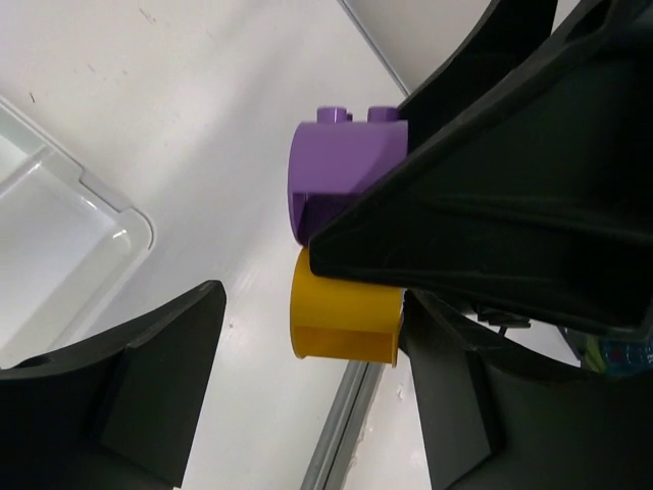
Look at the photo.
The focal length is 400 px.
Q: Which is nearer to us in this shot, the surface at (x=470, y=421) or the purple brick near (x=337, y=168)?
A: surface at (x=470, y=421)
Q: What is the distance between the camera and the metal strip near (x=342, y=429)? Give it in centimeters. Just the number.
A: 39.5
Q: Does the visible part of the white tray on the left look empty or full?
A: The visible part of the tray looks empty.
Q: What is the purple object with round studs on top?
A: A toy building brick
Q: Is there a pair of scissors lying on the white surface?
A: No, there are no scissors in view.
